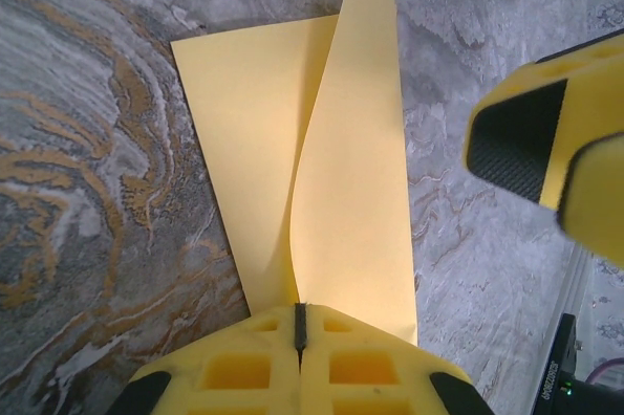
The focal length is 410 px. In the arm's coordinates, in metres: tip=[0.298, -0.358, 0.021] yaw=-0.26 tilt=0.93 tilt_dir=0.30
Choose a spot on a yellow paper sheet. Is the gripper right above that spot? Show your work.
Yellow paper sheet: pixel (296, 104)
Spot straight below the gripper: (275, 322)
Offset right in the picture ≈ 0.004 m
Offset up in the picture ≈ 0.052 m
Picture right, in the arm's axes = (cos(yaw), sin(yaw)) = (cos(-0.26), sin(-0.26)) = (0.966, -0.257)
Picture up, in the arm's axes = (-sin(yaw), cos(yaw)) = (0.257, 0.966)
Move = offset right × picture right + offset up × picture up = 0.004 × (0.966, -0.257) + 0.052 × (0.257, 0.966) = (0.017, 0.049) m
Goal = tip + move = (0.298, -0.358) + (0.017, 0.049) = (0.315, -0.309) m
Length of the move = √(0.017² + 0.049²) = 0.052 m
Lined up (within 0.02 m)? 0.052 ≥ 0.02, so no
